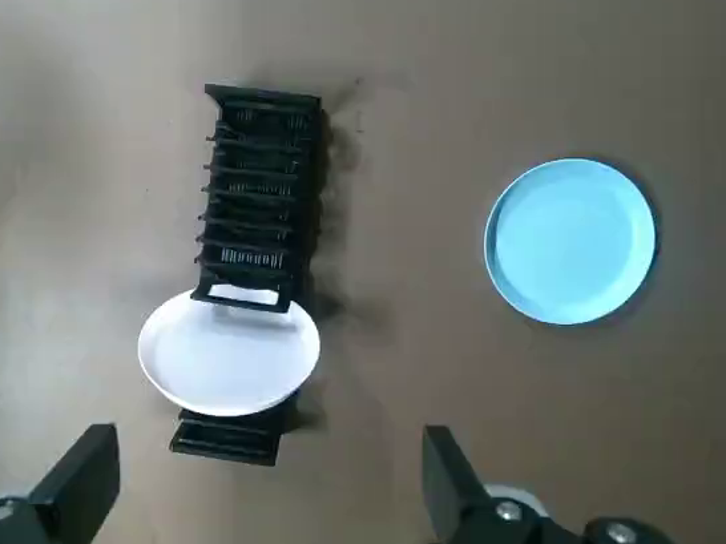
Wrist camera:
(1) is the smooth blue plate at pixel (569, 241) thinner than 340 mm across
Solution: yep
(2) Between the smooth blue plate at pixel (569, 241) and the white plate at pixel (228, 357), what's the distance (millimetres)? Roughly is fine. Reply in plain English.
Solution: Approximately 405 mm.
